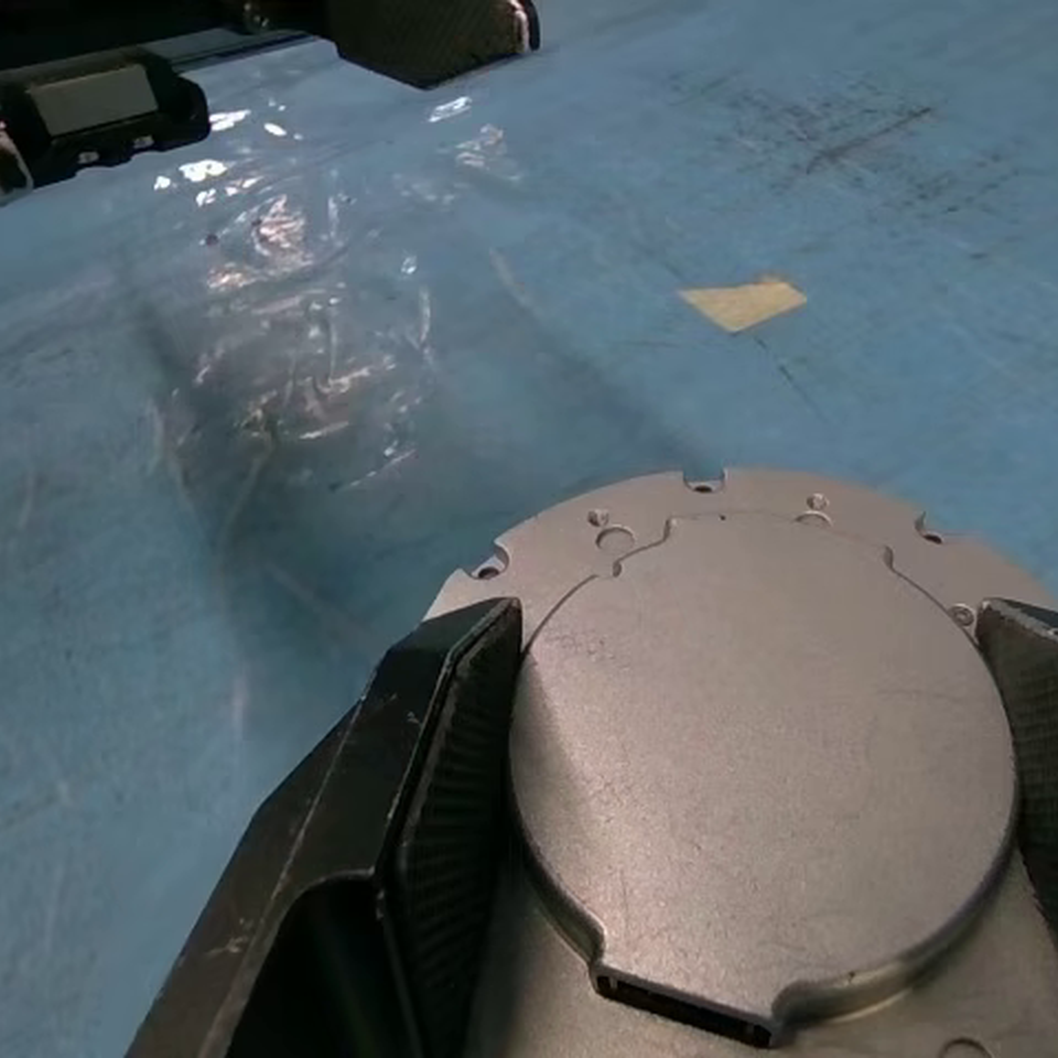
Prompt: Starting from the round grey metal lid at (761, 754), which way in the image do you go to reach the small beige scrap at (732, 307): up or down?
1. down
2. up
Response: 2

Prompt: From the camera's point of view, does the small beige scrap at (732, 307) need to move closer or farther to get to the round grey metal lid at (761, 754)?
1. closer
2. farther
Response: 1

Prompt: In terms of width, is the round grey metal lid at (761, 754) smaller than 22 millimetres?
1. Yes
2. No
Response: 2

